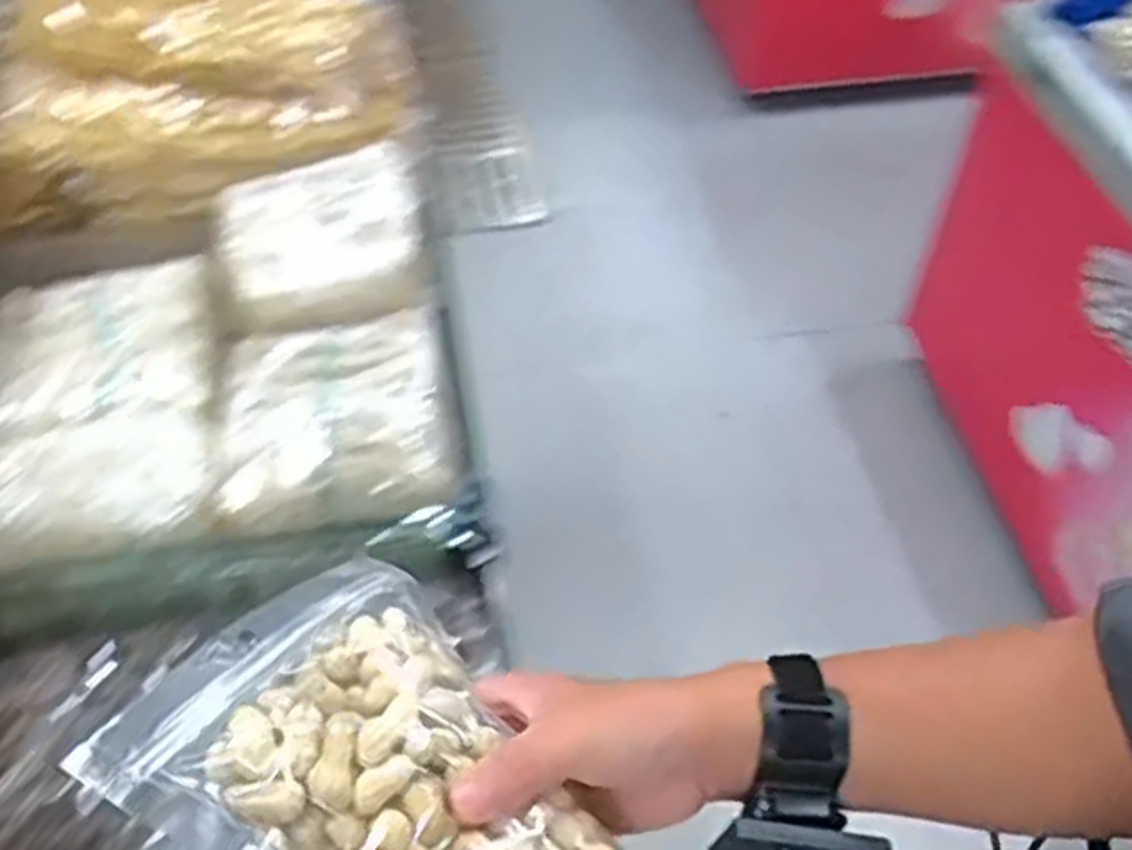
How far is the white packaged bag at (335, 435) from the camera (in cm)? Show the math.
Edge pixels: (220, 420), (453, 420)
True span ≈ 19.4 cm
Apparent span = 453 − 220 = 233 px
Focal length ≈ 1070 px
Depth = focal length × true span / apparent span = 1070 × 19.4 / 233 = 89.1 cm
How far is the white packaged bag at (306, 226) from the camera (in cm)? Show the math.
Edge pixels: (215, 275), (421, 218)
True span ≈ 19.6 cm
Apparent span = √((421 − 215)² + (275 − 218)²) = 214 px
Depth = focal length × true span / apparent span = 1070 × 19.6 / 214 = 98.0 cm
